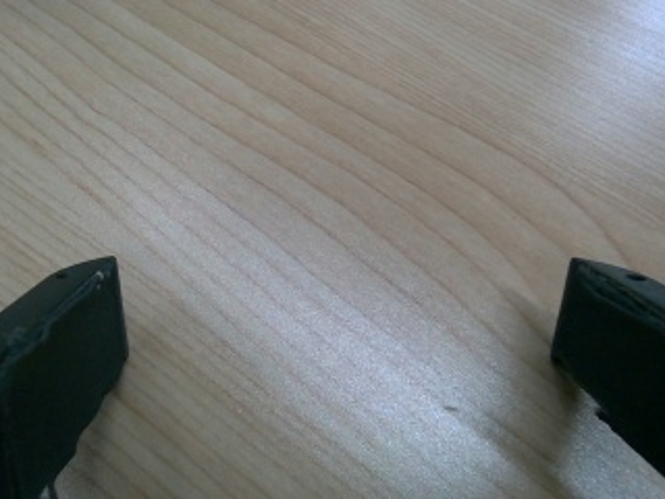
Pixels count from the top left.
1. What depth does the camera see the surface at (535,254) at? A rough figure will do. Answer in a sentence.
The photo places the surface at (535,254) at a depth of 112 millimeters.
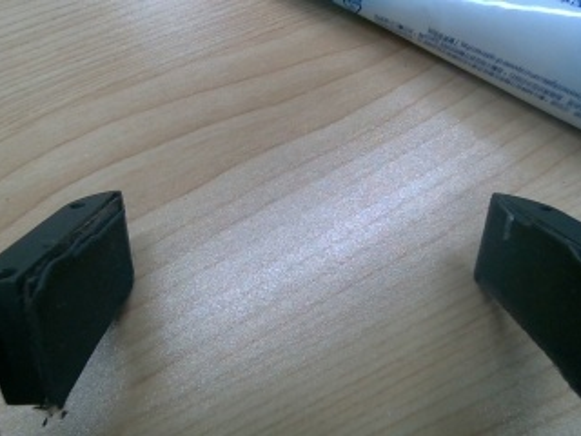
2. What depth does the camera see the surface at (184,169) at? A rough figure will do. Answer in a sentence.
The photo places the surface at (184,169) at a depth of 112 millimeters.
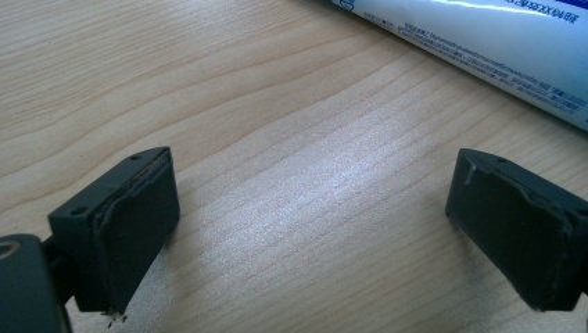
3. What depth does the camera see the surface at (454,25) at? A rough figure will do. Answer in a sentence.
The photo places the surface at (454,25) at a depth of 110 millimeters.
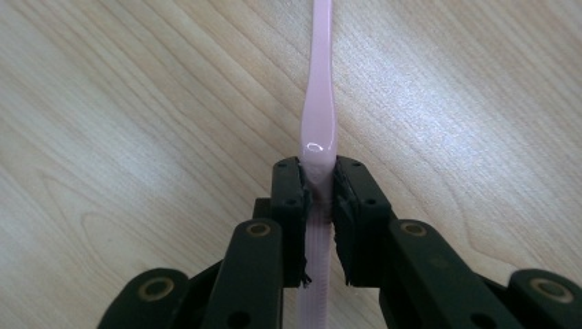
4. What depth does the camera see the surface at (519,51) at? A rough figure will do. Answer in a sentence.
The photo places the surface at (519,51) at a depth of 122 millimeters.
